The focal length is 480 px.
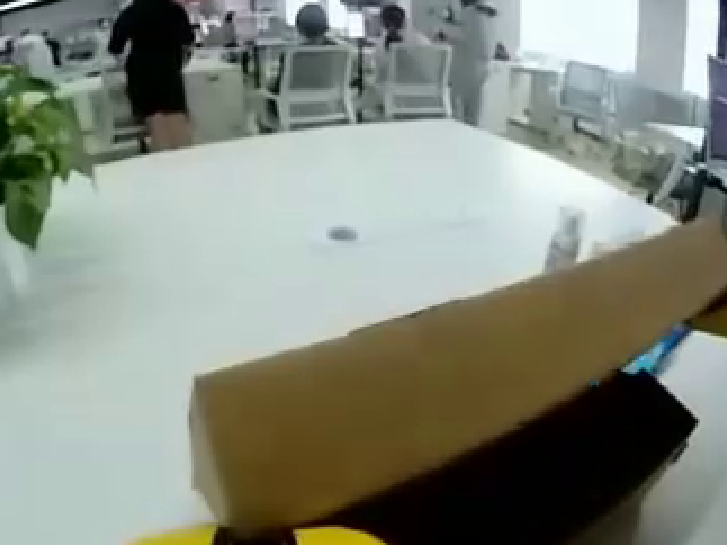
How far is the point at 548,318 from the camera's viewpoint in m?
0.146

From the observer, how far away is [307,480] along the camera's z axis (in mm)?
101

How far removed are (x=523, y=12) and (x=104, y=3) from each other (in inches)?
210.34

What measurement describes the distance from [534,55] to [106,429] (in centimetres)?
584.6

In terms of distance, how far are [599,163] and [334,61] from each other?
272.6 cm

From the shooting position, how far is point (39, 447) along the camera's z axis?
29.7 cm

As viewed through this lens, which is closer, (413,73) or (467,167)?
(467,167)

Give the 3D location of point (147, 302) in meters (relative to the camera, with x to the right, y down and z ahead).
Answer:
(-0.237, 0.032, 0.485)

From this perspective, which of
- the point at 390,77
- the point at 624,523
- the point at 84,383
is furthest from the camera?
the point at 390,77

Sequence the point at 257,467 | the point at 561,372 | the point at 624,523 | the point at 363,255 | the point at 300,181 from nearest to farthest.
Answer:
1. the point at 257,467
2. the point at 561,372
3. the point at 624,523
4. the point at 363,255
5. the point at 300,181

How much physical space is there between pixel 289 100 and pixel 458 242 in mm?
2319

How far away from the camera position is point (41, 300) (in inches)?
18.64

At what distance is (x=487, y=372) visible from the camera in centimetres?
12.9

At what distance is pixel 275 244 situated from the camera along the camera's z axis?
2.023 feet

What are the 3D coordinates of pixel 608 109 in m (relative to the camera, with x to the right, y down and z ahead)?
(2.495, -1.608, 4.071)

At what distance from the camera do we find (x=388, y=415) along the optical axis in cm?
11.4

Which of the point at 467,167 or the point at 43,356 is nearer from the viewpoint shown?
the point at 43,356

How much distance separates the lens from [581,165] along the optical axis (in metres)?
3.955

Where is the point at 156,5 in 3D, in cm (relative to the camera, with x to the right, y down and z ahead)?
(-107.8, -156.3, 222.3)

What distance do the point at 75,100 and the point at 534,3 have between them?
4.997m

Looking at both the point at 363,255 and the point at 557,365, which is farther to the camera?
the point at 363,255

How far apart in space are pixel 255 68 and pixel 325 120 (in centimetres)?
87.2

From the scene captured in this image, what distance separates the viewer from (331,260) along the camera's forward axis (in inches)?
23.05
